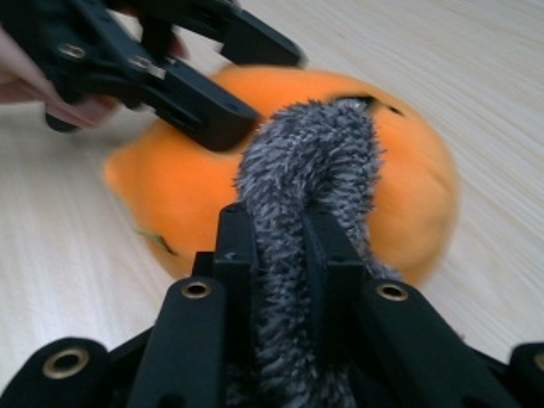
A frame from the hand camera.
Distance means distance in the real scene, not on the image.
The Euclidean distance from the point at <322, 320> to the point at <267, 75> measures 108 mm.
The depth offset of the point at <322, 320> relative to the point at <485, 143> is -203 mm.
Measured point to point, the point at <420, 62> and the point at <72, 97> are 309 mm apart.
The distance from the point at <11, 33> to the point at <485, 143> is 293 mm.
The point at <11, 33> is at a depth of 133 mm.
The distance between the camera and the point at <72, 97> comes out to 136 mm.
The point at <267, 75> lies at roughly 152 mm from the camera.
